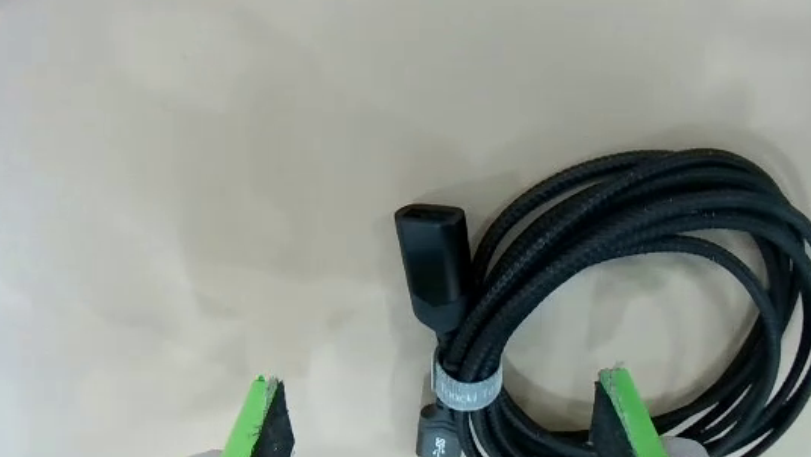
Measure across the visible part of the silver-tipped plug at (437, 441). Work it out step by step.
Actual size ≈ 1.3 cm
Edges: (416, 441), (459, 441)
Size in the image = 459 − 416 = 43 px
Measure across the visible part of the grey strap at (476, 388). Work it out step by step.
Actual size ≈ 1.8 cm
Edges: (434, 385), (500, 390)
Size in the image = √((500 − 434)² + (390 − 385)²) = 66 px
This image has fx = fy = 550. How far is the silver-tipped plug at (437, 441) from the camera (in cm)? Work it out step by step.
Distance from the camera = focal length × actual size / size in the image = 550 × 1.3 / 43 = 16.6 cm
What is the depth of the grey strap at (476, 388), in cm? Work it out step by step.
Distance from the camera = focal length × actual size / size in the image = 550 × 1.8 / 66 = 15.0 cm
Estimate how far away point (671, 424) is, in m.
0.18
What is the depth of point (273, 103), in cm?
12.5
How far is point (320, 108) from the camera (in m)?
0.13
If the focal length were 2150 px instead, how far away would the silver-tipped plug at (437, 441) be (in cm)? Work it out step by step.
Distance from the camera = focal length × actual size / size in the image = 2150 × 1.3 / 43 = 65.0 cm
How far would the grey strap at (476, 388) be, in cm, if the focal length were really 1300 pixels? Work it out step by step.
Distance from the camera = focal length × actual size / size in the image = 1300 × 1.8 / 66 = 35.5 cm
